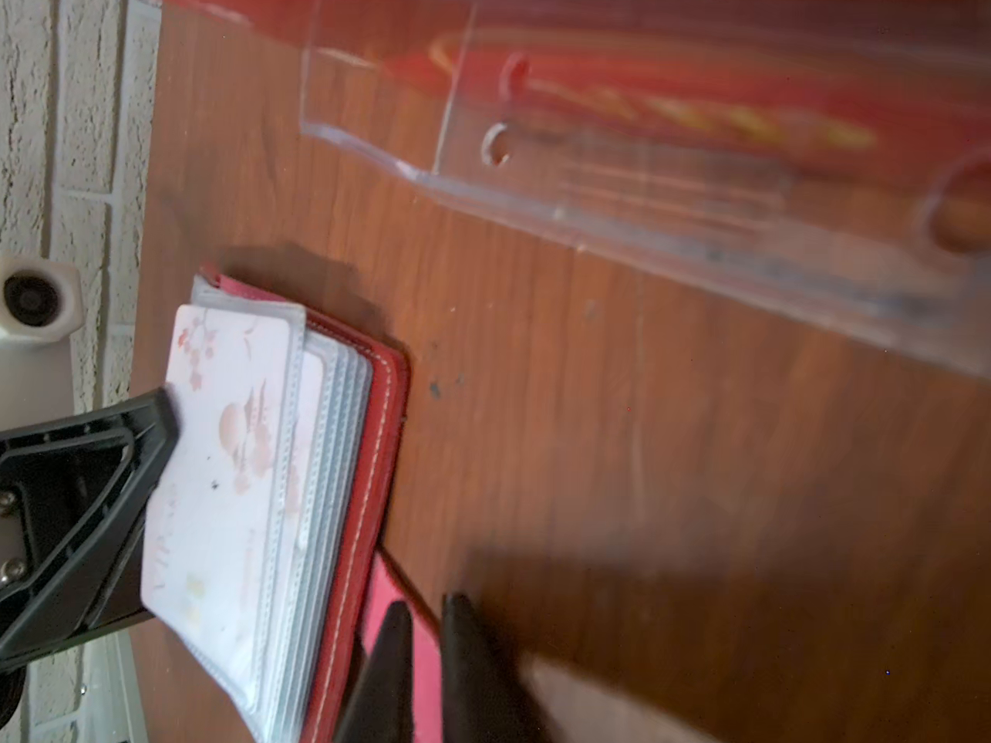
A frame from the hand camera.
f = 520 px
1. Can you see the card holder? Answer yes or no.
yes
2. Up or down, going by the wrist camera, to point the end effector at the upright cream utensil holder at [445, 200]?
I can't answer that: there isn't an upright cream utensil holder in the photo.
